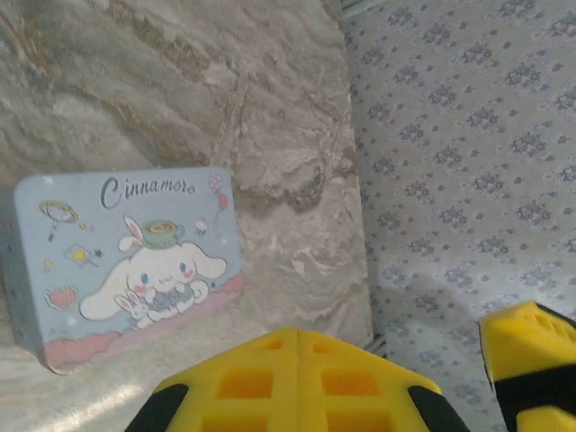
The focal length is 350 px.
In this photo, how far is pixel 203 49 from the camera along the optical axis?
42.4 cm

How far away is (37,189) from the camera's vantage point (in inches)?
8.54

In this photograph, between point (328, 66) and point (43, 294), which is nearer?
point (43, 294)

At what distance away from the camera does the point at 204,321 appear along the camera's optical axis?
405mm

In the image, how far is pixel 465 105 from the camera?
0.637m

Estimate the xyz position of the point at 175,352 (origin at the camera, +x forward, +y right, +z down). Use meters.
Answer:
(0.372, -0.118, 0.144)

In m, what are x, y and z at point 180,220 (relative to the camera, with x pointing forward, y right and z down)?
(0.299, -0.089, 0.004)

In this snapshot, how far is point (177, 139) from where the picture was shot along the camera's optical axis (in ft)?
1.277

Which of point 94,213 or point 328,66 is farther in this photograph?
point 328,66

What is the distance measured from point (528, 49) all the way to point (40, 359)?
754 millimetres

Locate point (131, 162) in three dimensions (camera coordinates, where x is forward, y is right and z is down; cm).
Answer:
(34.6, -15.2, -5.3)

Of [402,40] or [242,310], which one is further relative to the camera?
[402,40]

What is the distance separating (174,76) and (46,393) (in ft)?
1.061

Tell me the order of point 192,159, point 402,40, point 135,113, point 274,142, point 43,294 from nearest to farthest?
point 43,294 < point 135,113 < point 192,159 < point 274,142 < point 402,40

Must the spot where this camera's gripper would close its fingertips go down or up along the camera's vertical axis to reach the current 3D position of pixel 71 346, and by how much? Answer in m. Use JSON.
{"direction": "down", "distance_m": 0.050}

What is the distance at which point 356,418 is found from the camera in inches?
2.28

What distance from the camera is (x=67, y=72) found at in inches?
11.93

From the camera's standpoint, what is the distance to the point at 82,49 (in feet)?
1.027

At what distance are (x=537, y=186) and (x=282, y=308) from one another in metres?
0.468

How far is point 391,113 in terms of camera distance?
717 millimetres

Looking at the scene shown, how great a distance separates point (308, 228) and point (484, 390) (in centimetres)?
46.0

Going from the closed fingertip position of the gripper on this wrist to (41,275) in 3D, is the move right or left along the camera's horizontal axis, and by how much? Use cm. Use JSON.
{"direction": "left", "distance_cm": 15.3}

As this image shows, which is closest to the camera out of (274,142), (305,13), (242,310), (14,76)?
(14,76)

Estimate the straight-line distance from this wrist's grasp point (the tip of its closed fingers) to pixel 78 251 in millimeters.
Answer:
199

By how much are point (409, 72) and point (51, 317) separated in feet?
2.305

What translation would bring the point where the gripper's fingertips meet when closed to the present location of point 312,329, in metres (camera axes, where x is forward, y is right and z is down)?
(0.482, 0.042, 0.151)

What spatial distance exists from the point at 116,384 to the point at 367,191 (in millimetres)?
588
